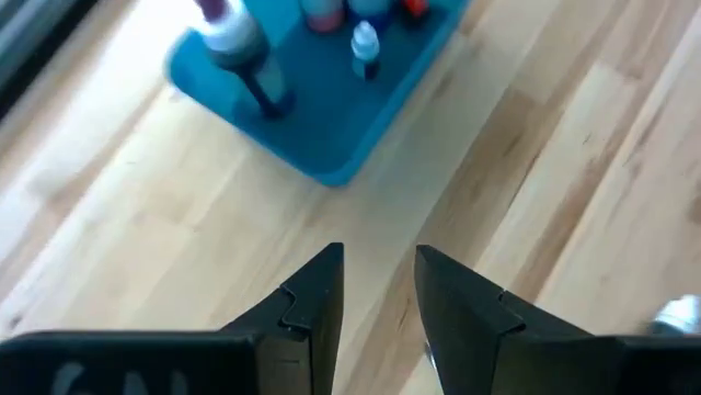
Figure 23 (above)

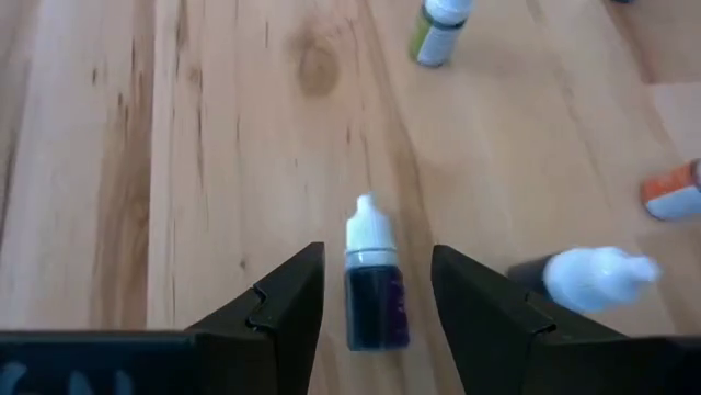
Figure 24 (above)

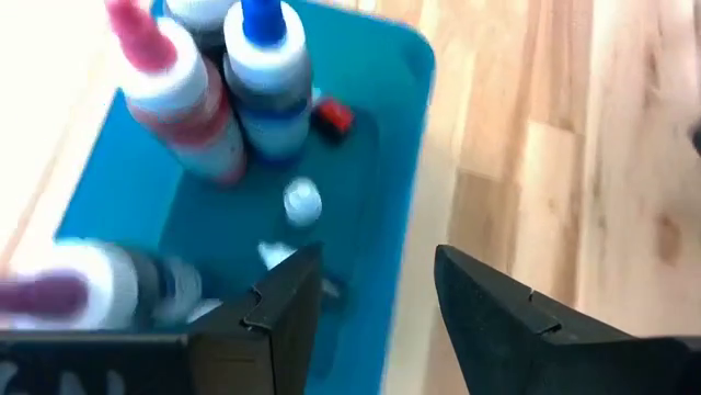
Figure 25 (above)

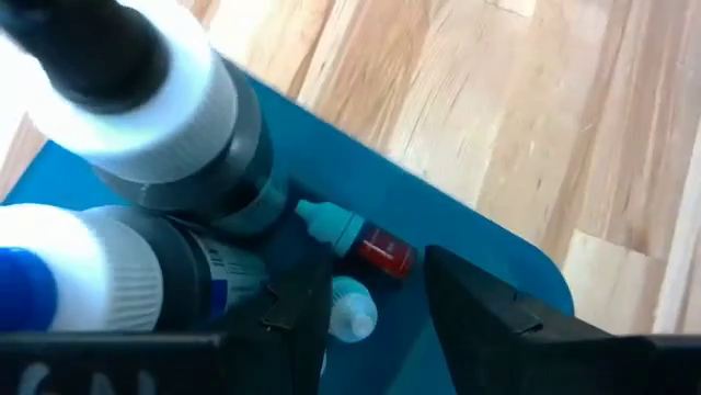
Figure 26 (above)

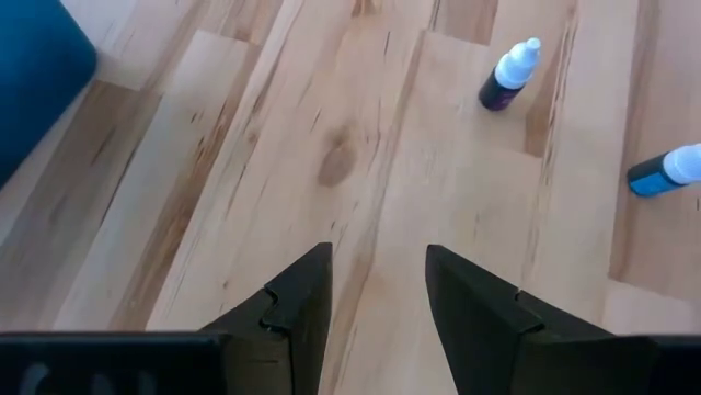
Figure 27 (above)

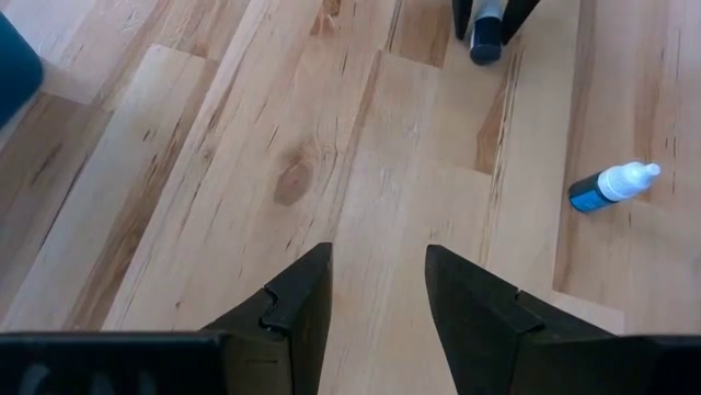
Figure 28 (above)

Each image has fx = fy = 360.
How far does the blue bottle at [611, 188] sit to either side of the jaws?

Right by 0.125m

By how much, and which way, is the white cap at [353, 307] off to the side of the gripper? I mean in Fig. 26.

Left by 0.010m

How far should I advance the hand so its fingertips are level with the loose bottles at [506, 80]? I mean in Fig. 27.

0.096m

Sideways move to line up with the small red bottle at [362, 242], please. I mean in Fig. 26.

Left by 0.007m

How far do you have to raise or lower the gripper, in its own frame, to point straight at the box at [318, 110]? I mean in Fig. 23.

Up by 0.028m

